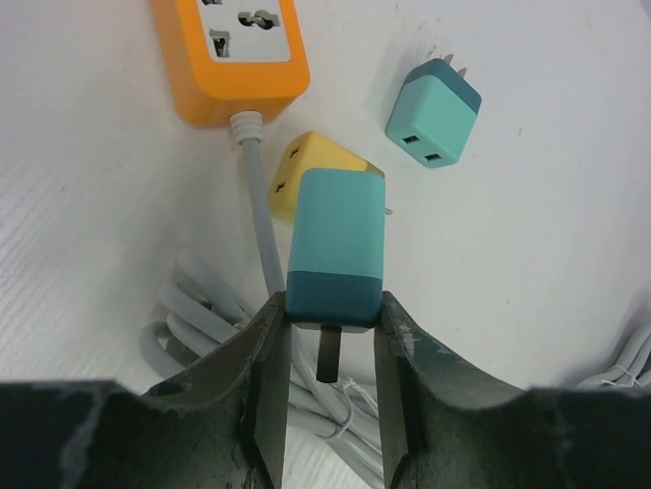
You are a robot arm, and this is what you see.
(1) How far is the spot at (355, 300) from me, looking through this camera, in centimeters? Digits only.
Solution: 12.1
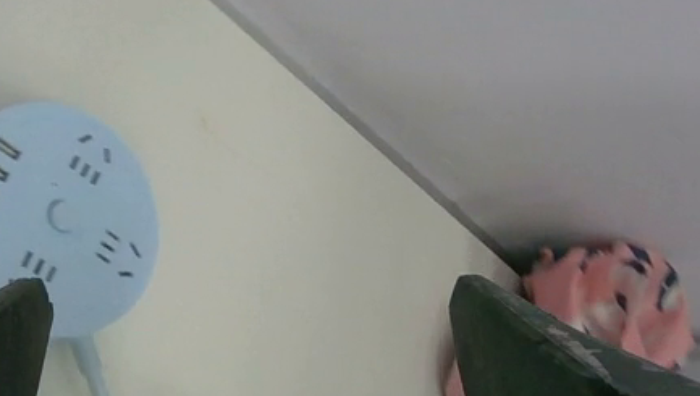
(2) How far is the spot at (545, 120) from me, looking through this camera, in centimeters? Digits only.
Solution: 57.4
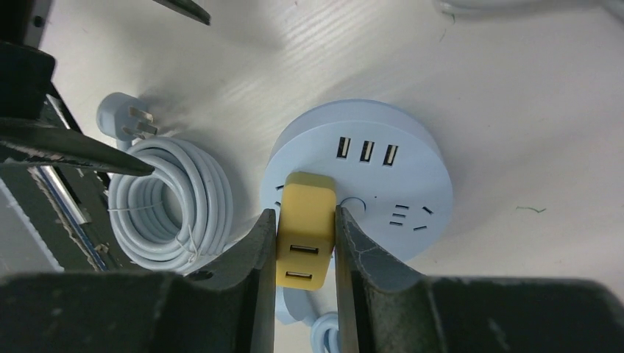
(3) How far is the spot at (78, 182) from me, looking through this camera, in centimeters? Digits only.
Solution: 30.3
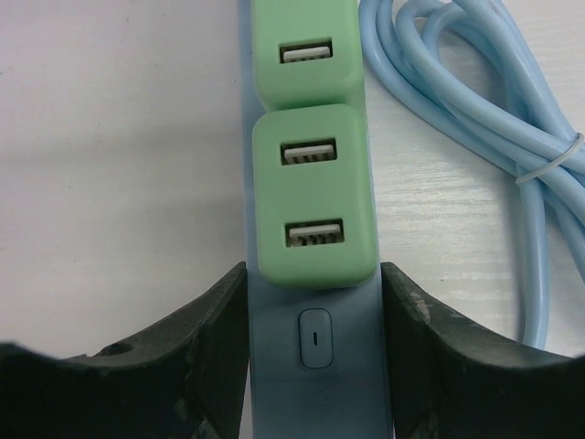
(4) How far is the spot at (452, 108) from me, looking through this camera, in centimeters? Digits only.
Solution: 13.6
